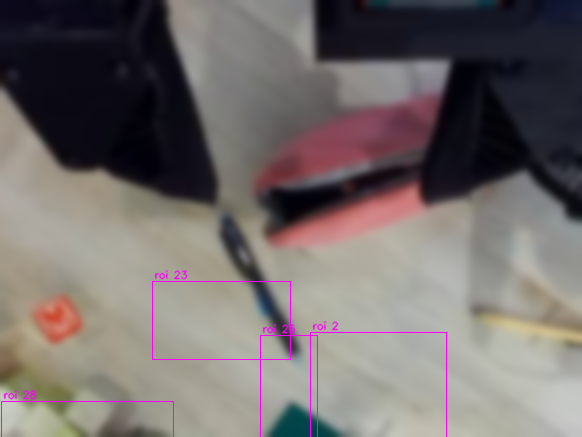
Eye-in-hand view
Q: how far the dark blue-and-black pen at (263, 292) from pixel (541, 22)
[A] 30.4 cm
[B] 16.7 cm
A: A
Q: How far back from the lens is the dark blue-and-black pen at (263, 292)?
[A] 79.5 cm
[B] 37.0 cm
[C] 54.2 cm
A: B
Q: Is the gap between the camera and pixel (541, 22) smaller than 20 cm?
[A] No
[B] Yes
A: B
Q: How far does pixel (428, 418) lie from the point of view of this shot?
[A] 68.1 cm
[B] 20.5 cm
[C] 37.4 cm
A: C
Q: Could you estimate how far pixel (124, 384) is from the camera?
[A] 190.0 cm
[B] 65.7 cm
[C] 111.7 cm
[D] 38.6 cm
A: D
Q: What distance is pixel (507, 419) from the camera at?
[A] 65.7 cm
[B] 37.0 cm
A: B
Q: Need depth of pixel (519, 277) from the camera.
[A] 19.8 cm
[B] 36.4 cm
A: B
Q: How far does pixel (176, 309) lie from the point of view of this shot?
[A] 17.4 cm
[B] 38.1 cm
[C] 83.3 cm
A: B
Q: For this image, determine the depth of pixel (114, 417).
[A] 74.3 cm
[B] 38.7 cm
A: B
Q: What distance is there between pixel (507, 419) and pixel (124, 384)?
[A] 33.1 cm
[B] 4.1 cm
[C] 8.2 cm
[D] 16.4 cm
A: A
